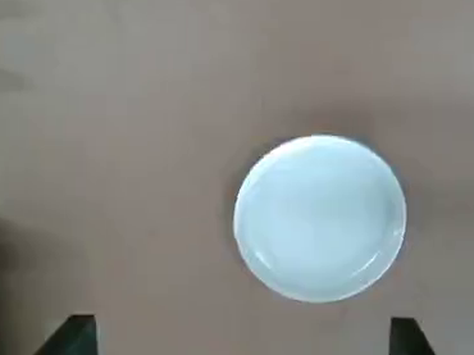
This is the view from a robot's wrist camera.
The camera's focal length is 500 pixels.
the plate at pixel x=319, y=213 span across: 18.6 centimeters
